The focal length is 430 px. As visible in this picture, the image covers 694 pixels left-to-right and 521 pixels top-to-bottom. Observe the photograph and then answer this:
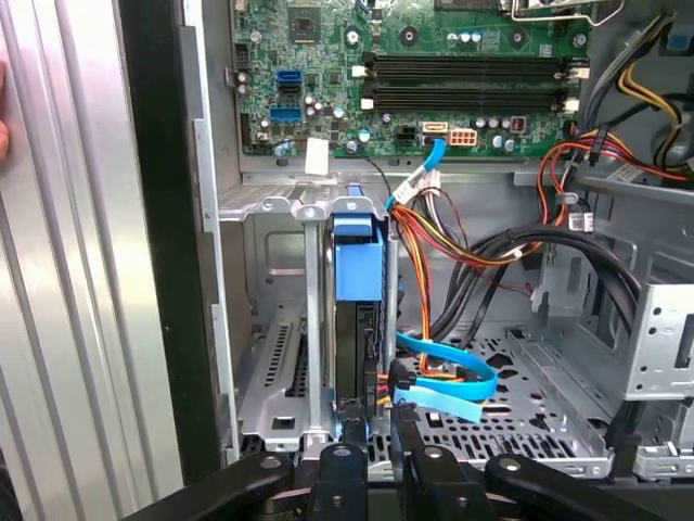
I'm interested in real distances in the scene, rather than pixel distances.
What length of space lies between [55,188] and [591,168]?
1.336ft

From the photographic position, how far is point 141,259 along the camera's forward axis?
0.357m

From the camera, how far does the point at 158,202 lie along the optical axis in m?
0.169

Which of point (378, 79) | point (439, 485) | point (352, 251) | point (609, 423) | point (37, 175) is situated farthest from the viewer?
point (37, 175)

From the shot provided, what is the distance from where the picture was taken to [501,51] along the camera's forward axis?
30.1cm

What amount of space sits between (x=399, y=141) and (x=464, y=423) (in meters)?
0.197

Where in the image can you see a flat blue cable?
(450, 384)

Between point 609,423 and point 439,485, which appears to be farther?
point 609,423

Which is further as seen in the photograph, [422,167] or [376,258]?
[422,167]

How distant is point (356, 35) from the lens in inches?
11.61

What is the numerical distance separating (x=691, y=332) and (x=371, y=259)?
0.158 meters

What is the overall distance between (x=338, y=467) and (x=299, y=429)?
0.132 metres

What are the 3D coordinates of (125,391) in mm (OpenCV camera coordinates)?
(-205, 116, 394)

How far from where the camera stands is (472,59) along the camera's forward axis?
29.8 cm

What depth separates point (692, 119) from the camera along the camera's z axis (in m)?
0.319

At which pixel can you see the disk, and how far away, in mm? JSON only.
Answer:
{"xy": [357, 326], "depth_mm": 209}

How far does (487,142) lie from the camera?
12.51 inches

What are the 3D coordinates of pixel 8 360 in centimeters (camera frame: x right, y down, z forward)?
(-30.6, 8.6, 38.3)

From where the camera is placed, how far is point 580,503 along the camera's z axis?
0.298 ft
